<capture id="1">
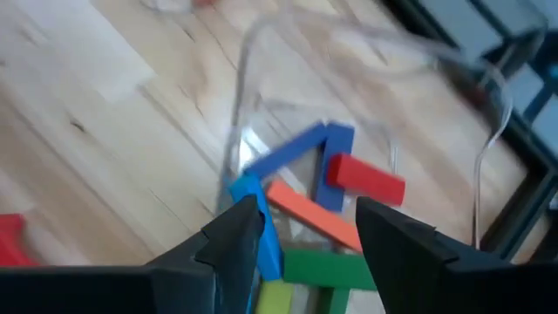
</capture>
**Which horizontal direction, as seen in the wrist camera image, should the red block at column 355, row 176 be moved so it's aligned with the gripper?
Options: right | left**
left

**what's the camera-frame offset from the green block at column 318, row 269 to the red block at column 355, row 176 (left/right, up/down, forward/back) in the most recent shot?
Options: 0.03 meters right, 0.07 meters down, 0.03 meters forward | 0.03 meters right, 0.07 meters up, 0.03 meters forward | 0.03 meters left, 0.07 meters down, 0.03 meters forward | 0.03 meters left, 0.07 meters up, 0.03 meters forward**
0.03 meters right, 0.07 meters up, 0.03 meters forward

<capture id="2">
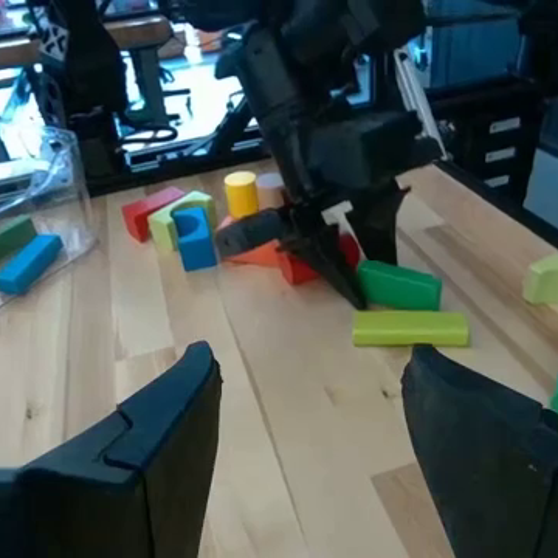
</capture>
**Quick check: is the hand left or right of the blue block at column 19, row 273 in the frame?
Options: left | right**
right

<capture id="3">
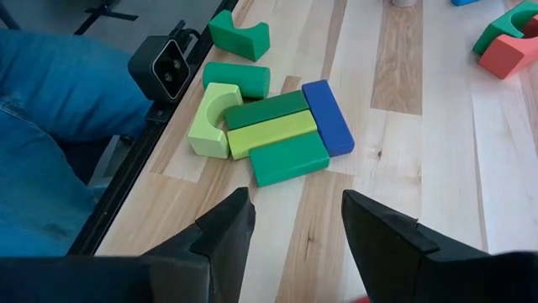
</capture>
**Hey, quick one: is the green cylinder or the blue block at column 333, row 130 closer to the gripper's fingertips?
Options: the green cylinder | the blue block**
the blue block

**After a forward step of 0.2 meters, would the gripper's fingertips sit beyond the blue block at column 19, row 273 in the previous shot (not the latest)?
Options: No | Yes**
No

